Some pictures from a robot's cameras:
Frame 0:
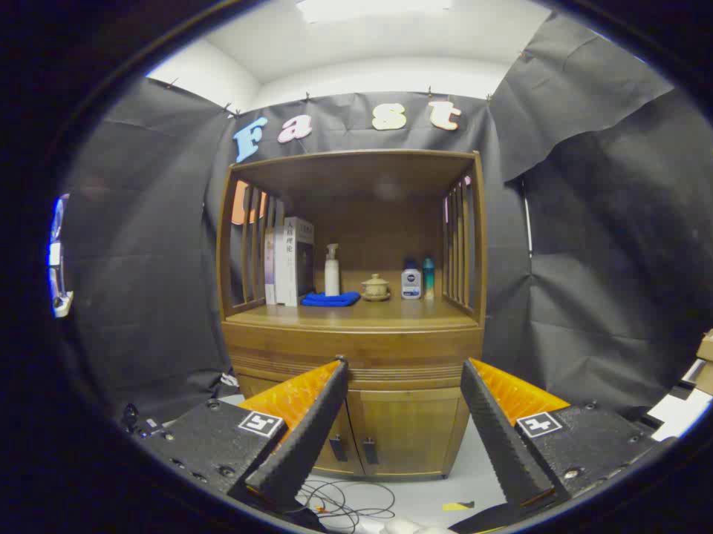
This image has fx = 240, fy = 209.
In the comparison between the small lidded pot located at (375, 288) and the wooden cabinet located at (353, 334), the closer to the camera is the wooden cabinet.
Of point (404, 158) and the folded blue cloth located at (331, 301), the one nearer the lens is point (404, 158).
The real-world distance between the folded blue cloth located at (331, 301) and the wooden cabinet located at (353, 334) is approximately 9 inches.
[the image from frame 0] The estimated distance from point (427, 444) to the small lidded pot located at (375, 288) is 21 inches.
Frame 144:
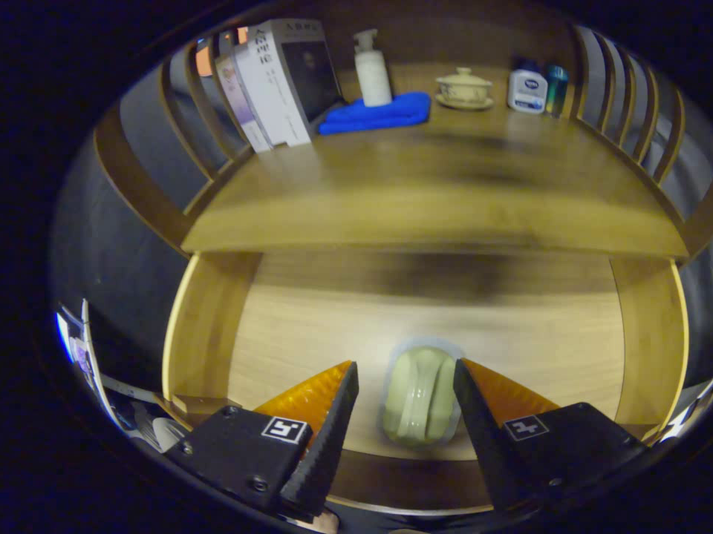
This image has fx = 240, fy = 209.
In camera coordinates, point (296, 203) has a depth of 7 inches.
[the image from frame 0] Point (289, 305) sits 26 inches from the camera.
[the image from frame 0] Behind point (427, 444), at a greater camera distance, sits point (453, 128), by 25 inches.
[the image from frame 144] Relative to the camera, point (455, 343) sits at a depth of 8 inches.
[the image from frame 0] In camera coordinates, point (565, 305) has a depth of 25 inches.
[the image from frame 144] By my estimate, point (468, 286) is 9 inches from the camera.
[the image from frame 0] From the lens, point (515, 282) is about 35 inches away.
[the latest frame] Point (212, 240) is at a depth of 8 inches.
